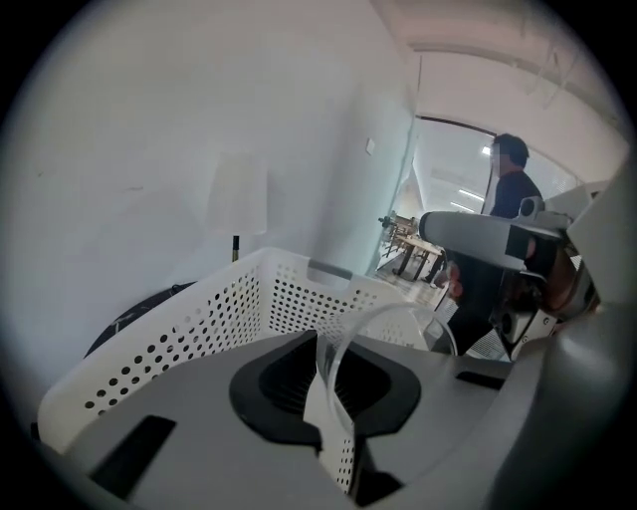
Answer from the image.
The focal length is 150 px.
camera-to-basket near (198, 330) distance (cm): 14
